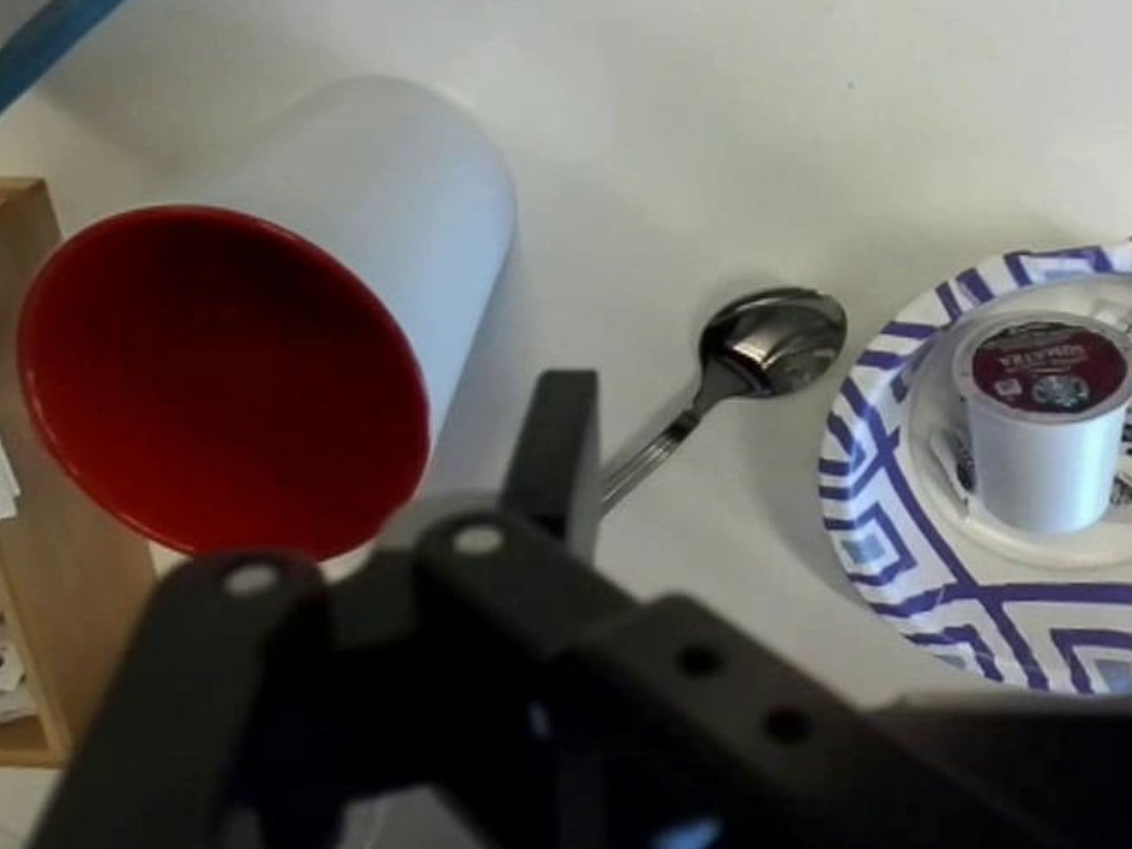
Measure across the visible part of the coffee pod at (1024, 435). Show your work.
Actual span ≈ 6.2 cm
Edge pixels: (1000, 522), (1059, 310)
Span in pixels = √((1059 - 1000)² + (522 - 310)²) = 220 px
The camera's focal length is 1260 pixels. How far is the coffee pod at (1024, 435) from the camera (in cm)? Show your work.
Depth = focal length × actual span / span in pixels = 1260 × 6.2 / 220 = 35.5 cm
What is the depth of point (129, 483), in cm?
27.7
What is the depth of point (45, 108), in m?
0.364
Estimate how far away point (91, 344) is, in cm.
27.3
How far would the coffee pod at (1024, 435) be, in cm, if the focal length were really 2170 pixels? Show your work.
Depth = focal length × actual span / span in pixels = 2170 × 6.2 / 220 = 61.2 cm
